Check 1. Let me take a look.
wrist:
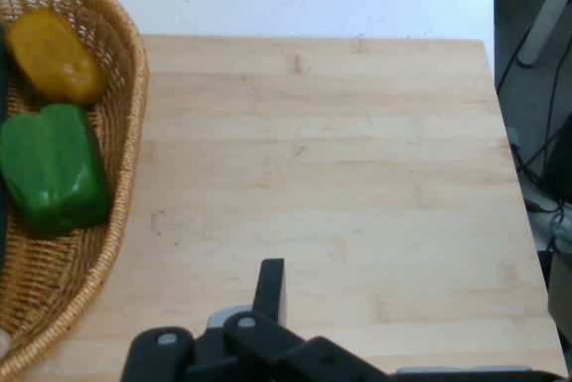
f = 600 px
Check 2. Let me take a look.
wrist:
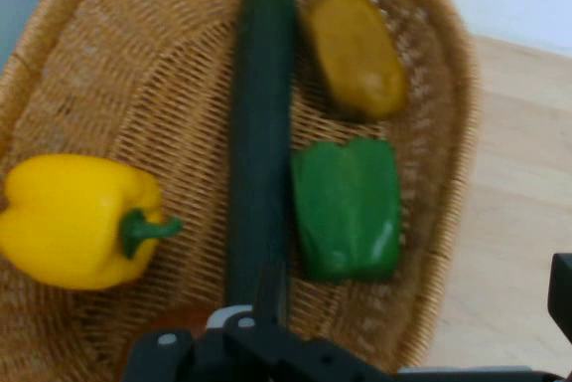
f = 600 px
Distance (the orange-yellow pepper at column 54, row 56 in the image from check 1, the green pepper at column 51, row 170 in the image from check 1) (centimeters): 11.4
